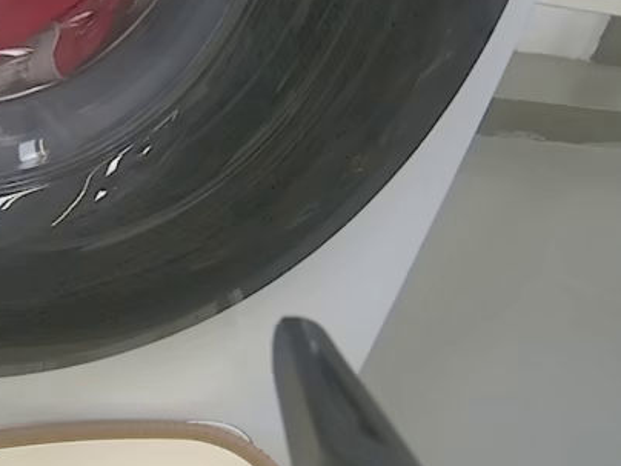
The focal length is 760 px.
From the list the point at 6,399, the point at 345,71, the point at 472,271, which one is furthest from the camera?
the point at 472,271

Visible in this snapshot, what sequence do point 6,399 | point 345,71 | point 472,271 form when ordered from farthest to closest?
1. point 472,271
2. point 6,399
3. point 345,71

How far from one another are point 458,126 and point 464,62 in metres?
0.089

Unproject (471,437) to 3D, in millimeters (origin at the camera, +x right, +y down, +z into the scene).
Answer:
(144, 193, 768)

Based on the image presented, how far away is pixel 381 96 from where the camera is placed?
336 mm

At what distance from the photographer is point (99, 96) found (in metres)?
0.378

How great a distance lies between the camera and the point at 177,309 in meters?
0.371

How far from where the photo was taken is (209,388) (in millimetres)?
501

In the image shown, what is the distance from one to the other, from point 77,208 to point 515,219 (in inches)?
33.59

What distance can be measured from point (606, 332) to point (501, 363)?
0.165 m

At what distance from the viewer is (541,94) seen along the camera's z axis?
1.310m

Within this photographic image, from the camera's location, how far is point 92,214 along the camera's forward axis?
13.71 inches

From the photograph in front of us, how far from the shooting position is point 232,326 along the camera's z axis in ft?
1.538

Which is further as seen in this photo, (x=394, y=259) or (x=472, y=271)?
(x=472, y=271)

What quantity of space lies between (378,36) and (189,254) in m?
0.129

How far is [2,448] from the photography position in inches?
17.87

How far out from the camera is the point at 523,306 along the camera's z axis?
37.79 inches

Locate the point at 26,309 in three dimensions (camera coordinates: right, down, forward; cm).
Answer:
(-13.7, 3.9, 34.9)

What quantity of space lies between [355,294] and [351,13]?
8.21 inches

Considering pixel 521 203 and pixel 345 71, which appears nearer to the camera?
pixel 345 71

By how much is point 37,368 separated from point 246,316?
0.138 meters

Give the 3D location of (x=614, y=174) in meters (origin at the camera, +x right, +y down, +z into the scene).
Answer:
(0.450, -0.090, 1.296)
